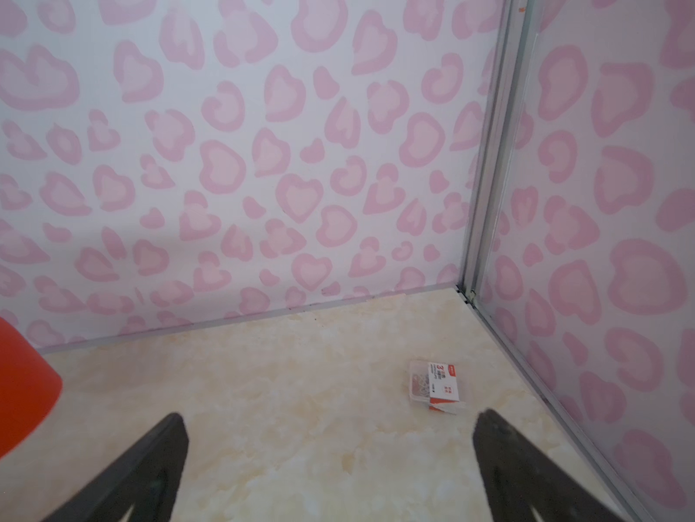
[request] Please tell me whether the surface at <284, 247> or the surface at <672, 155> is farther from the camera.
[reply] The surface at <284, 247>.
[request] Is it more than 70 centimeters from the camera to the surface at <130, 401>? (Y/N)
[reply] N.
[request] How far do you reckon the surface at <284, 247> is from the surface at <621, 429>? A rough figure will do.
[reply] 48 centimeters.
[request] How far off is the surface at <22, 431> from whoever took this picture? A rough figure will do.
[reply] 18 centimeters.
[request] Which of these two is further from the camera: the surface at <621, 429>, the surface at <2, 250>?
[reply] The surface at <2, 250>.
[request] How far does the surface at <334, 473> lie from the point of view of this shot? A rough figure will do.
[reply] 31 centimeters.
